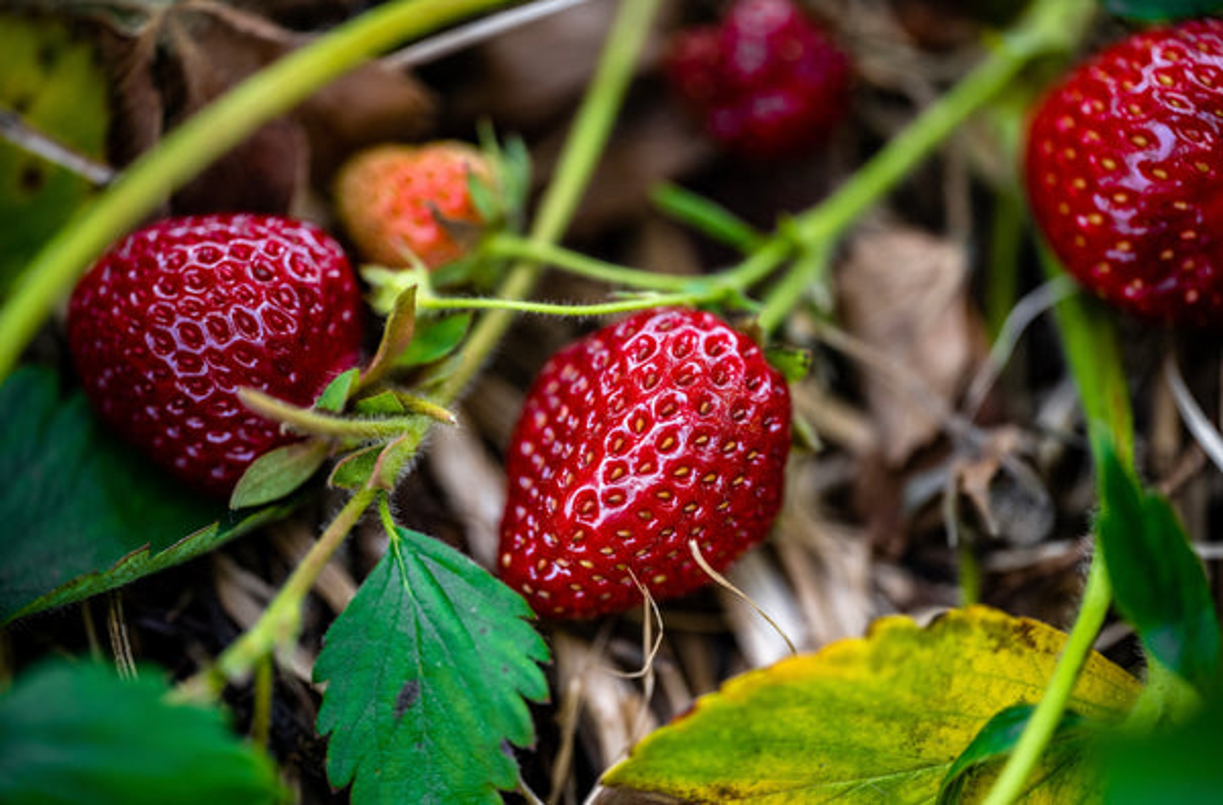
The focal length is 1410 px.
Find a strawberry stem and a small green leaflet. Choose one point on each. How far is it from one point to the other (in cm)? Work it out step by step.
Strawberry stem: pixel (567, 306), depth ≈ 12.6 cm
Small green leaflet: pixel (1156, 573), depth ≈ 11.3 cm
Difference in the image plane ≈ 5.3 cm
Depth difference = 12.6 − 11.3 = 1.3 cm
Total distance = √(difference in the image plane² + depth difference²) = √(5.3² + 1.3²) = 5.5 cm
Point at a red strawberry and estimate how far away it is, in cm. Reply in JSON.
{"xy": [643, 465], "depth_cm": 12.2}
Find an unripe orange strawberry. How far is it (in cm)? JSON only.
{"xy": [410, 200], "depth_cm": 14.9}
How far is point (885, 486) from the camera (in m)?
0.160
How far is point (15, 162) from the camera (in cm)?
14.2
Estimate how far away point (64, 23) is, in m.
0.143
